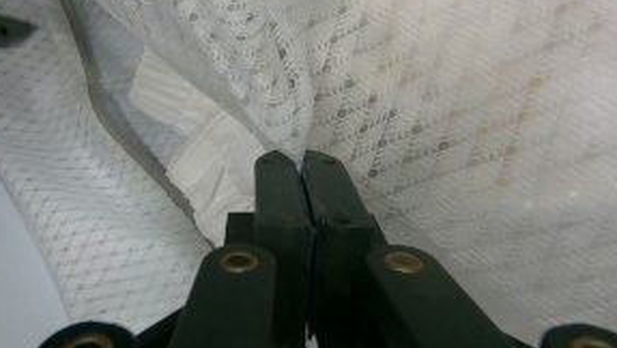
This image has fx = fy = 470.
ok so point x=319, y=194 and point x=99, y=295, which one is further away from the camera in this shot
The farther one is point x=99, y=295.
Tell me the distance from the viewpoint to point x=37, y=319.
Roughly 0.197 meters.
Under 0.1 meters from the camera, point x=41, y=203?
No
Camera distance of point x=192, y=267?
The camera is 0.191 meters from point x=192, y=267.
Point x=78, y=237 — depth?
I'd say 0.196 meters.
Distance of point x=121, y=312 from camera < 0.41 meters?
Yes
